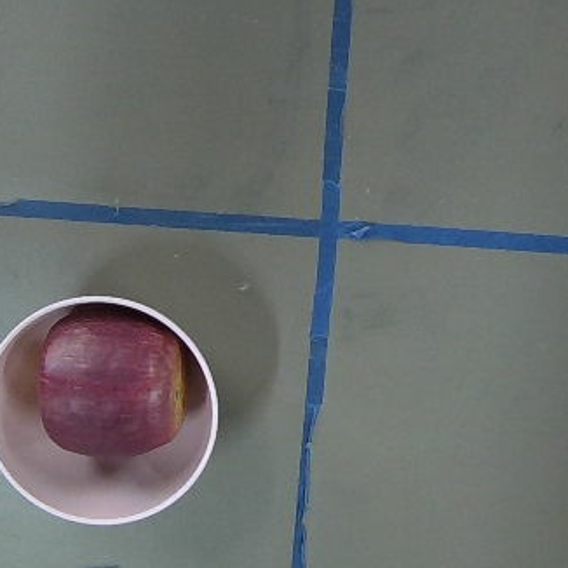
Which object is physically narrower, the small deep pink bowl near (x=81, y=488) or the dark red apple?
Answer: the dark red apple
Measured from the small deep pink bowl near (x=81, y=488), is the dark red apple up or down in the camera frame?
Answer: up
